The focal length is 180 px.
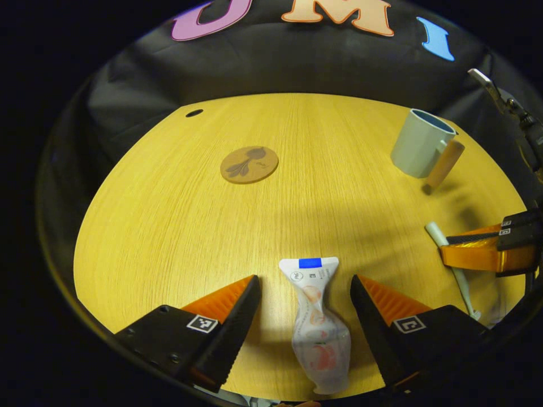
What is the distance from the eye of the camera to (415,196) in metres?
0.186

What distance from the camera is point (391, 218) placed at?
17.5 centimetres

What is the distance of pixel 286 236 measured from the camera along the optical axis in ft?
0.583

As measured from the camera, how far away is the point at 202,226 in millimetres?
196

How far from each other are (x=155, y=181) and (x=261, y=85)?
45.1 centimetres

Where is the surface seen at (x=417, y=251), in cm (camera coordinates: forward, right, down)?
(14.4, 15.8, 6.1)

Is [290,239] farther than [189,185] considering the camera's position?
No

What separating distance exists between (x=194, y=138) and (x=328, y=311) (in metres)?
0.383

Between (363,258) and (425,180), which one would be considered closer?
(363,258)

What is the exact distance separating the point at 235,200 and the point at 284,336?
17.3 centimetres

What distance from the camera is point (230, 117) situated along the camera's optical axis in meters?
0.370

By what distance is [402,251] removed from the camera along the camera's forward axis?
14.7 cm

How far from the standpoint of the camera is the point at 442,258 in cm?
12.7

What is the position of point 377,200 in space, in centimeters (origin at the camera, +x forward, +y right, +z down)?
(19.3, 12.8, -0.5)

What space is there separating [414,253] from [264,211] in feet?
0.580

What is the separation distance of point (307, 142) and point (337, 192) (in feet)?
0.404

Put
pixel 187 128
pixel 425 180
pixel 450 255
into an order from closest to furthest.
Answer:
1. pixel 450 255
2. pixel 425 180
3. pixel 187 128

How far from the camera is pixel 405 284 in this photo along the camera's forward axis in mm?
124

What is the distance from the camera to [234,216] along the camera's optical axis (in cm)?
20.0

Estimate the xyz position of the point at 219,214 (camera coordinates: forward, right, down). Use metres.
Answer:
(0.204, -0.060, 0.014)

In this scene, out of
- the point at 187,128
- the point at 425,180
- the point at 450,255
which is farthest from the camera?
the point at 187,128

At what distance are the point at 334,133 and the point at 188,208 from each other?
275mm

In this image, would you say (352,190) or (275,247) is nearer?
(275,247)
